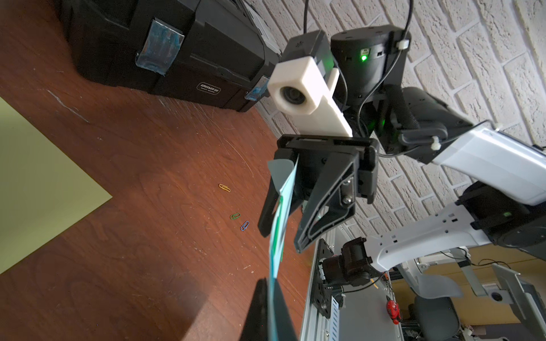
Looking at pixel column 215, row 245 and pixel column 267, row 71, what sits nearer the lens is pixel column 215, row 245.
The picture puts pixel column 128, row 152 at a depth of 28.4 cm.
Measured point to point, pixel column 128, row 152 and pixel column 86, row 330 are 20.2 cm apart.
